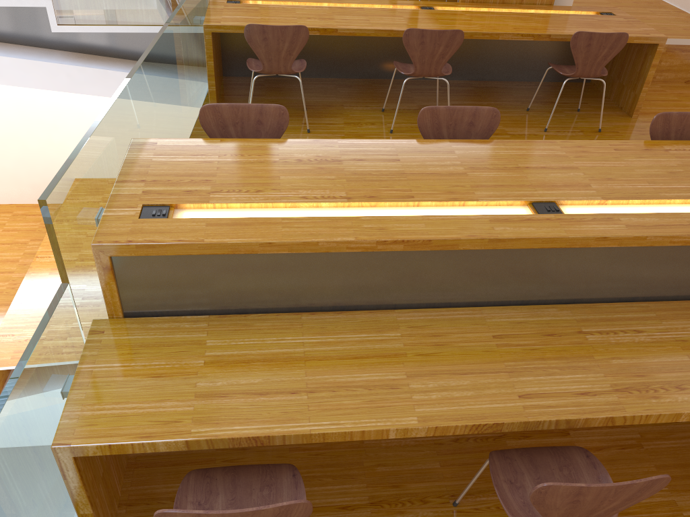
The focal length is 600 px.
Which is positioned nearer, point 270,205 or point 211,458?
point 270,205

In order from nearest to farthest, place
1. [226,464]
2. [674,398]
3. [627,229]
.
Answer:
[674,398] < [627,229] < [226,464]

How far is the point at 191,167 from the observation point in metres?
2.31

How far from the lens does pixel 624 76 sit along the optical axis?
4.61 m

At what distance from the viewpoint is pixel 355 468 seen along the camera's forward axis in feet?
7.67

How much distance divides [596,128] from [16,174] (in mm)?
8235

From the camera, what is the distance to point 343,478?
2300 mm

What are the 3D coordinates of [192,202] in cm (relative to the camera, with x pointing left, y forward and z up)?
(54, 211, 20)

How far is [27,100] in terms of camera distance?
8.35 metres

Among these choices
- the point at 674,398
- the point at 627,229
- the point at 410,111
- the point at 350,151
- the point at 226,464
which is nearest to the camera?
the point at 674,398

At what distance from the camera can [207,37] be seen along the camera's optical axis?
12.6 feet

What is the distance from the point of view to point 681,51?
5063 mm

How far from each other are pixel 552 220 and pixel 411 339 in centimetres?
67

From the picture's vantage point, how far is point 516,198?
2.27 m

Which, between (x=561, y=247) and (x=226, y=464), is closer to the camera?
(x=561, y=247)

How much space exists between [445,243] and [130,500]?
147 cm

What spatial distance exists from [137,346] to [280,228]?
610mm

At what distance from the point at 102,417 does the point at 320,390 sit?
644 mm

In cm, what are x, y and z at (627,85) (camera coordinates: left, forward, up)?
(-217, 458, 132)

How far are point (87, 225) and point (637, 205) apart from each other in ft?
6.74

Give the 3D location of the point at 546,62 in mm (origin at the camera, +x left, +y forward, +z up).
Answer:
(-1674, 4956, 1623)

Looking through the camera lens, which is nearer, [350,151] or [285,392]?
[285,392]

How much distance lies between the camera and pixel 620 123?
14.5ft
